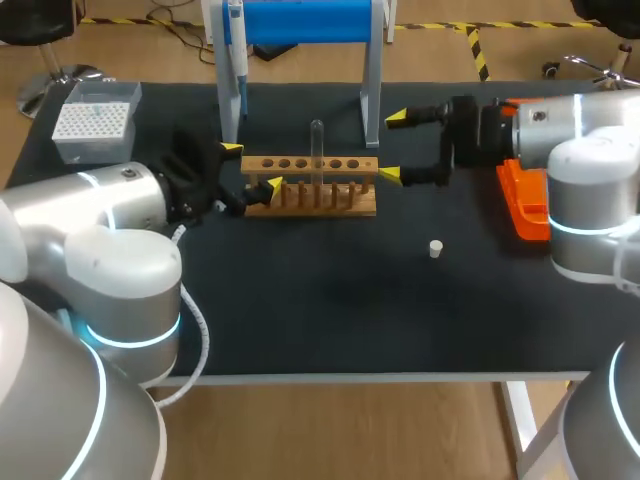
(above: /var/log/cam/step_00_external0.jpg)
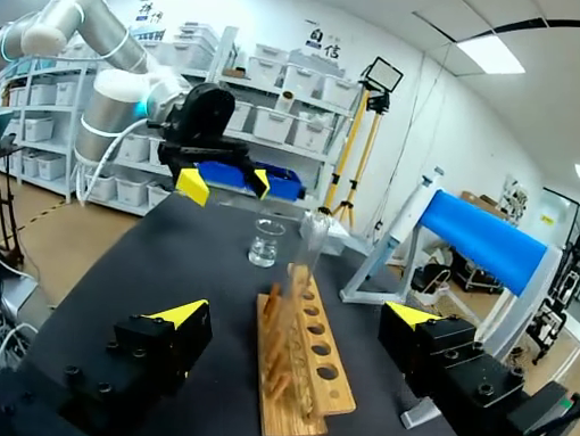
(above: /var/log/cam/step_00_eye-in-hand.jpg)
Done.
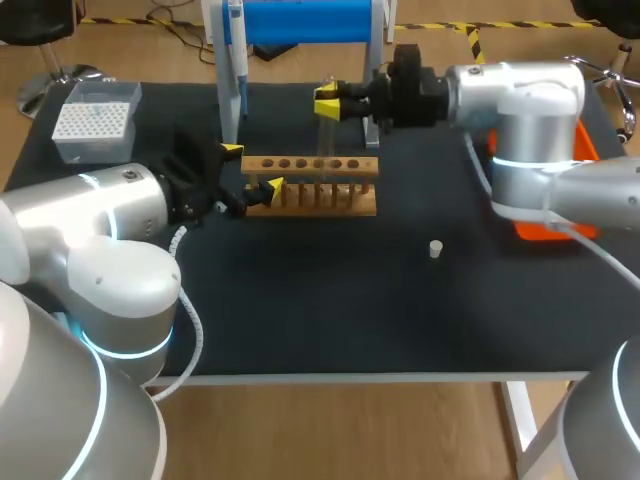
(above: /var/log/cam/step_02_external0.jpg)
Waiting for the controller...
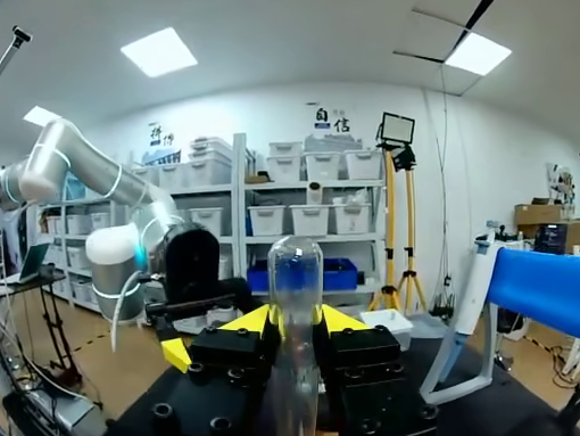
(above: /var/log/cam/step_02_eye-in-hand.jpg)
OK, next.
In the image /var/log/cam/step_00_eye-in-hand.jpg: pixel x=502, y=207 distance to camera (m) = 3.0
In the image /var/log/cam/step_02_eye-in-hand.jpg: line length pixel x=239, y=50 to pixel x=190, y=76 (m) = 0.7
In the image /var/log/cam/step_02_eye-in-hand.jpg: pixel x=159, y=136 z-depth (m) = 2.5
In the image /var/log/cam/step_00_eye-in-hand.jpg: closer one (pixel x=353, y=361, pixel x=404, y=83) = pixel x=353, y=361
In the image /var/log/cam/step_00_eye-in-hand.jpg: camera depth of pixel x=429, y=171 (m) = 2.6
